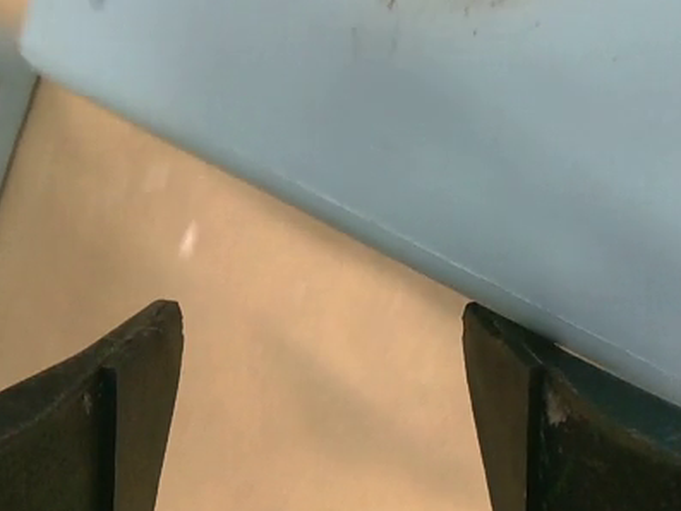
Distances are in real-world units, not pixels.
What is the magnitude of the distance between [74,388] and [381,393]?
0.128 m

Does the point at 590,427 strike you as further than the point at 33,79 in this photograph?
No

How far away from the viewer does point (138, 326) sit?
4.92 inches

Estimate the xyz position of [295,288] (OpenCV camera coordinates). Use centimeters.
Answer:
(-1.4, 1.0, 20.5)

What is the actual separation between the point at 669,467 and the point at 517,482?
0.052 metres

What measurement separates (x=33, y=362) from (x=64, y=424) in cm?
16.7

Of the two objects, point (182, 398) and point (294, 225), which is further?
point (182, 398)

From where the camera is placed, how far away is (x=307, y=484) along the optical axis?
225 millimetres

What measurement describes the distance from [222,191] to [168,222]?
21mm

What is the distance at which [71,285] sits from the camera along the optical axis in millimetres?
221

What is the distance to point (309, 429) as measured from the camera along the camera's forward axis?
0.717 feet

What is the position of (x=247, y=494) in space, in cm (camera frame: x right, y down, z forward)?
(-3.2, 8.2, 23.1)

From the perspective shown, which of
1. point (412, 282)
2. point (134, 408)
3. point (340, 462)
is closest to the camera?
point (134, 408)

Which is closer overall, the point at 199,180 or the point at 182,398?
the point at 199,180

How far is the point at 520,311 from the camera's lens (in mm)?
112

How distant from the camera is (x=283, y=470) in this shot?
22.5cm

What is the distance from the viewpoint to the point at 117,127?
20.2cm

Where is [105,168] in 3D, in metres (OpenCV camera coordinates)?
(-0.073, -0.027, 0.207)

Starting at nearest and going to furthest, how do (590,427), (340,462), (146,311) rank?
(590,427) < (146,311) < (340,462)

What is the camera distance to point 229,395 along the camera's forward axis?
0.725ft

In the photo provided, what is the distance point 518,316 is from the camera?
0.373 feet

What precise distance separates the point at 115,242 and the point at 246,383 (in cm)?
6.1

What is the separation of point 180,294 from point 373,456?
80mm
